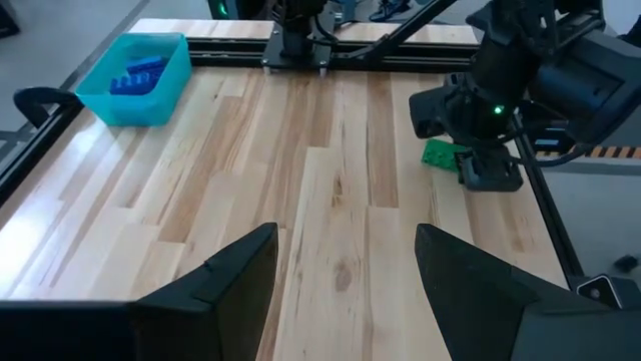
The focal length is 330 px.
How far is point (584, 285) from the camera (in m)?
0.33
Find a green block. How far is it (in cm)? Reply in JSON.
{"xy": [439, 150], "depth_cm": 45.0}
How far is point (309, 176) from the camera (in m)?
0.46
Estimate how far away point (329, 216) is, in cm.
42.0
